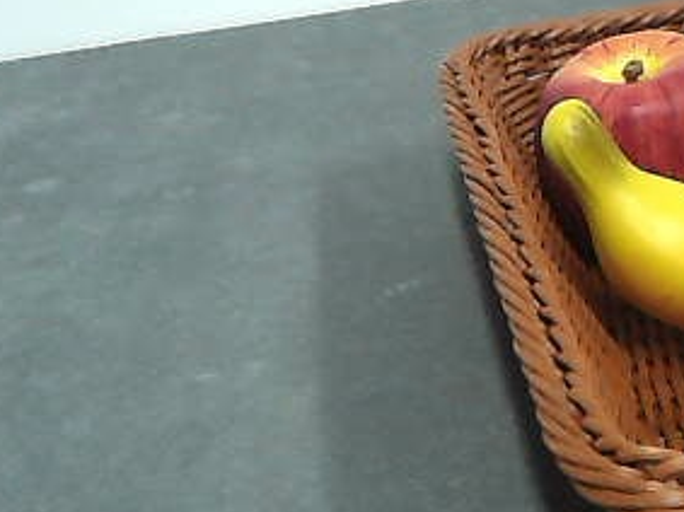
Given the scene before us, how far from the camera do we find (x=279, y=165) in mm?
525

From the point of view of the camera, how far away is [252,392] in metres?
0.365

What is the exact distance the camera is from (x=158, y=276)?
0.446 m

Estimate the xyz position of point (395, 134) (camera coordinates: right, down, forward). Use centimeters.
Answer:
(2.6, -5.9, 53.5)

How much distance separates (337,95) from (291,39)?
4.22 inches

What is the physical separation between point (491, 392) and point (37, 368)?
0.166 meters

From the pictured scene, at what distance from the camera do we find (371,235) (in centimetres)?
44.8

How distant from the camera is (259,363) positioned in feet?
1.244

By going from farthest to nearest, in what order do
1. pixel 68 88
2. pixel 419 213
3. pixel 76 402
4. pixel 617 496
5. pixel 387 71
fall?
pixel 68 88
pixel 387 71
pixel 419 213
pixel 76 402
pixel 617 496

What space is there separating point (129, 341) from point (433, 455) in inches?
5.43

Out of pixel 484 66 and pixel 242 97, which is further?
pixel 242 97

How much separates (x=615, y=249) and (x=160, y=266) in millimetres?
216

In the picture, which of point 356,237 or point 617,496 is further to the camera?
point 356,237

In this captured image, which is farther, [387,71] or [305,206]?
[387,71]

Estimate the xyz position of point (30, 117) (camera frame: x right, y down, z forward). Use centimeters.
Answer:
(-17.4, -7.7, 63.9)

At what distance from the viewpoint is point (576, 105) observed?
287 mm

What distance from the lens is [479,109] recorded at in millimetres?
377

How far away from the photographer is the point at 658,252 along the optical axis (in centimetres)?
28.9

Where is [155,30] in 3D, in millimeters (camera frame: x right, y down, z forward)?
(-116, -142, 714)

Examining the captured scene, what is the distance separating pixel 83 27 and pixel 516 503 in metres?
0.510

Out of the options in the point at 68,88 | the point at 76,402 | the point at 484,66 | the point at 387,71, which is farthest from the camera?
the point at 68,88

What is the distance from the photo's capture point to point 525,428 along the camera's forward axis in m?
0.324

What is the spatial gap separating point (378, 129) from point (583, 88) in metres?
0.202
